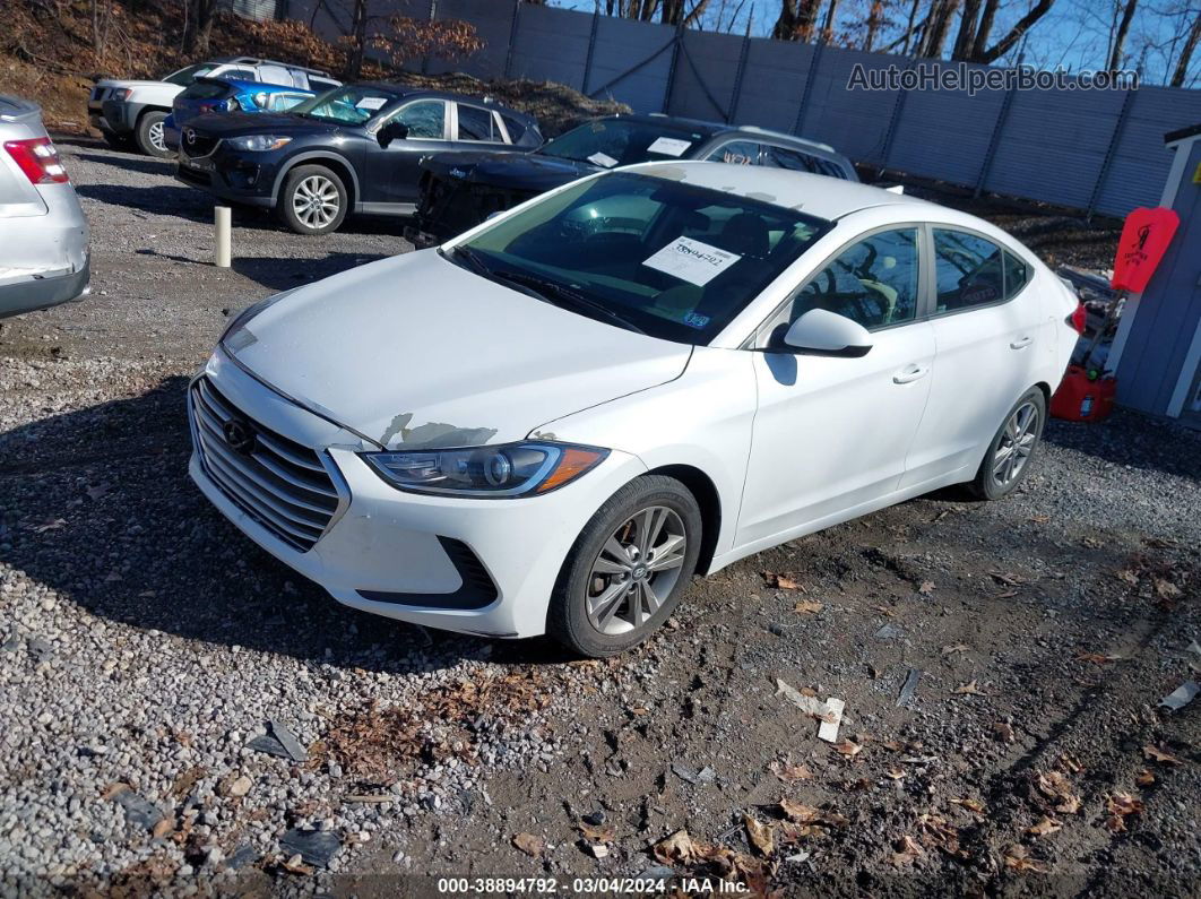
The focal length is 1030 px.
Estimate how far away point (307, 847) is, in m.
2.859
